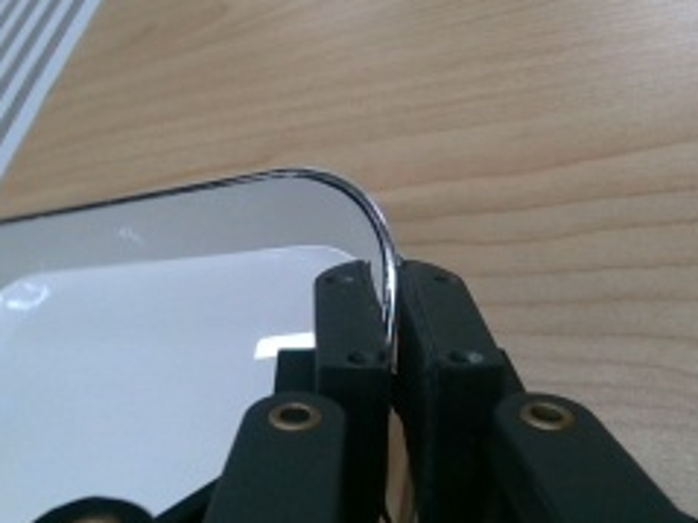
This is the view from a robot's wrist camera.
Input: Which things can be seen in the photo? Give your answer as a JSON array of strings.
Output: ["black gripper", "white tray with a dark rim", "wood-grain surface", "grey and white striped area"]
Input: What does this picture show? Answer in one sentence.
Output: A black gripper is pinching the dark-edged rim of a white tray-like container above a light wood-grain surface.
Input: the depth at the point at (299,24)?
Output: Roughly 24.3 cm.
Input: Which of the point at (264,18) or the point at (635,203) is the shorter distance from the camera?
Output: The point at (635,203).
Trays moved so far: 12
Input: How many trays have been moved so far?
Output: 12 trays
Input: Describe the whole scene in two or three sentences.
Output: Two black gripper fingers are closed on the rim of a shallow white container with rounded corners, at the left of the view. Behind it is a light brown surface with a wood grain. A grey and white striped area shows in the top left corner.
Input: Looking at this photo, what's the depth of the tray at pixel (121,366)?
Output: Roughly 17.1 cm.
